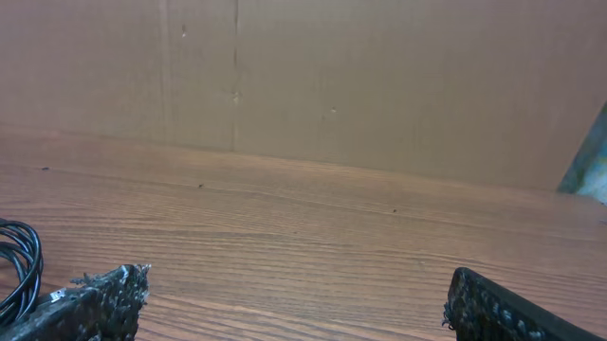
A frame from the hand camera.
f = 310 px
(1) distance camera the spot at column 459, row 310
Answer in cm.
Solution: 8.9 centimetres
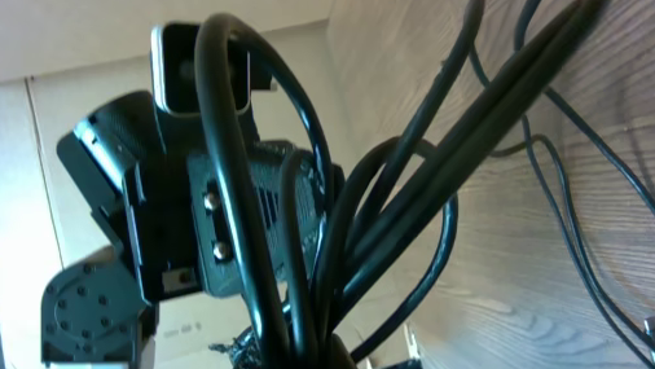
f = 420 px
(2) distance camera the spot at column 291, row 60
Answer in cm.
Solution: 93.6 centimetres
